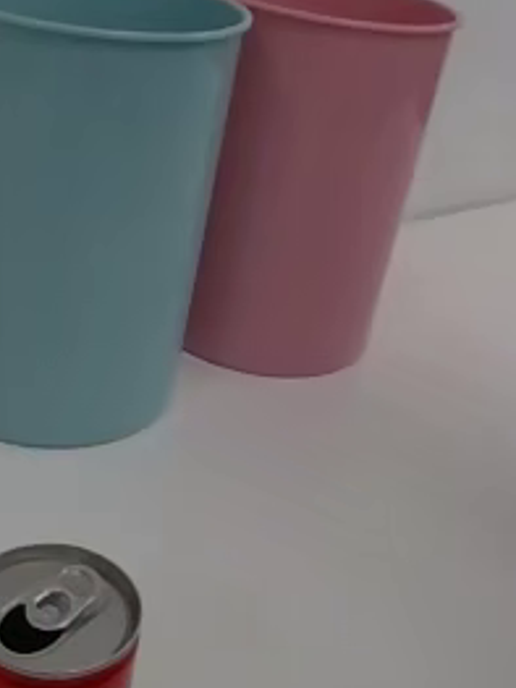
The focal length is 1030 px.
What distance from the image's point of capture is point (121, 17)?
0.560m

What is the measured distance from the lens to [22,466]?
1.705 feet

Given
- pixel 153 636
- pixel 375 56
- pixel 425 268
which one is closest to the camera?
pixel 153 636

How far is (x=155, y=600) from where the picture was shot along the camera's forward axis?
0.456 metres

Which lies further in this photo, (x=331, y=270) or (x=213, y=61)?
(x=331, y=270)

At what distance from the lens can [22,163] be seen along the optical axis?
17.77 inches

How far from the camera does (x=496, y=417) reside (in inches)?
25.46

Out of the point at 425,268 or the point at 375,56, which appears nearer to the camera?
the point at 375,56

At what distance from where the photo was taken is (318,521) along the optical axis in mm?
526

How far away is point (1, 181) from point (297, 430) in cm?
23.1

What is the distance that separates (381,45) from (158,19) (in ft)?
0.400

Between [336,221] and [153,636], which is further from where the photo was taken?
[336,221]

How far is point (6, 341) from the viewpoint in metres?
0.501

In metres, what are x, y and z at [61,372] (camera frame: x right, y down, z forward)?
(-0.099, 0.014, 0.512)

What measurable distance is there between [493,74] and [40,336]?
1.728 feet

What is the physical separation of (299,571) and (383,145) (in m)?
0.241

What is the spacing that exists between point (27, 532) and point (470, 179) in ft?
1.889

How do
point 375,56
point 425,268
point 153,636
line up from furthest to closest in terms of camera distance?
point 425,268
point 375,56
point 153,636

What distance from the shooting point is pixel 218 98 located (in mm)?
481

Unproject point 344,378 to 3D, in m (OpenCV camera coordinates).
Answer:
(0.053, 0.020, 0.657)

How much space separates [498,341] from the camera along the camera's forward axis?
73.9 centimetres

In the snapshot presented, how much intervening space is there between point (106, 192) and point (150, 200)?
0.023 metres

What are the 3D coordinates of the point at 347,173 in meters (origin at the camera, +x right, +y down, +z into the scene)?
(0.049, -0.096, 0.578)
